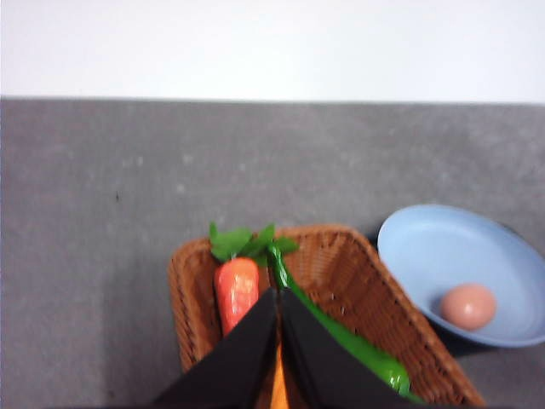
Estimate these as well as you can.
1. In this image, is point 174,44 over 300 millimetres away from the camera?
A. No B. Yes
B. Yes
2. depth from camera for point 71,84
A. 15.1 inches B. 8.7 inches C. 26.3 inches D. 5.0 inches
C. 26.3 inches
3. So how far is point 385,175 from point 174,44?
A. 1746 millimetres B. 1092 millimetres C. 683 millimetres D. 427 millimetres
D. 427 millimetres
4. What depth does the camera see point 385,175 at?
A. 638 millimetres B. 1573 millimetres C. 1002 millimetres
A. 638 millimetres
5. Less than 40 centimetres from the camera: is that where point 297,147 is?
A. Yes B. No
B. No
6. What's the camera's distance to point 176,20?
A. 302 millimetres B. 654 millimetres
B. 654 millimetres
